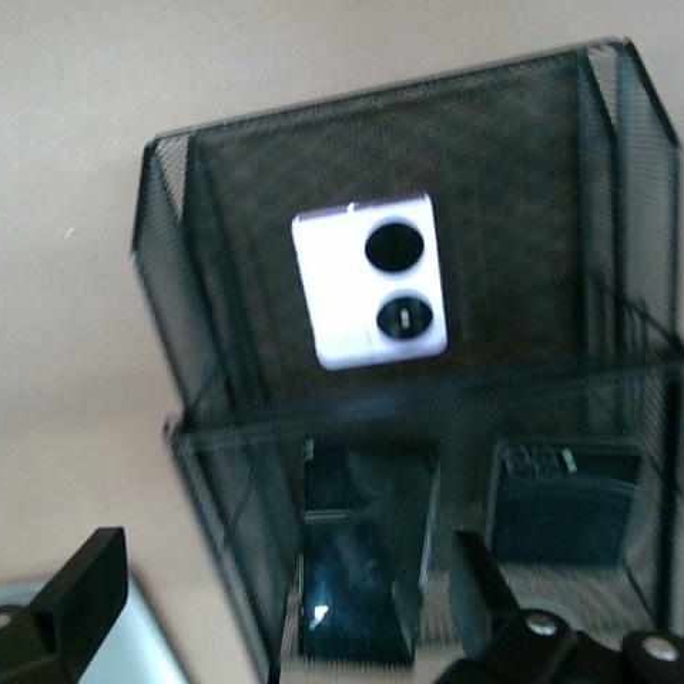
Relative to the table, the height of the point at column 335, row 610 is 13.5cm.
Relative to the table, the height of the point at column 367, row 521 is 13.5cm.
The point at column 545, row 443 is 14.0cm above the table.
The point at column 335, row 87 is 0.0cm above the table.
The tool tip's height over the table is 24.6cm.
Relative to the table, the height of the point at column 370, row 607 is 13.6cm.
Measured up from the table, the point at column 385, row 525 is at 13.5cm.
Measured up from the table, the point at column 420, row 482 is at 13.3cm.
